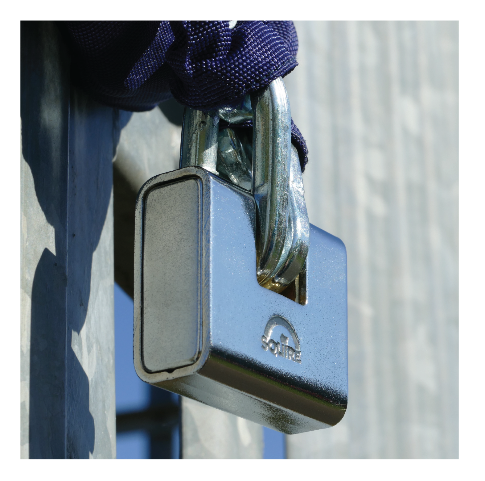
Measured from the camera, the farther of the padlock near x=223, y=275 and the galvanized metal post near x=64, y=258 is the galvanized metal post.
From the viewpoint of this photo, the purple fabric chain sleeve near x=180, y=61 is 36.0cm away.
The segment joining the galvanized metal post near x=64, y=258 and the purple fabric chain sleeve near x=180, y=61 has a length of 7.2cm.
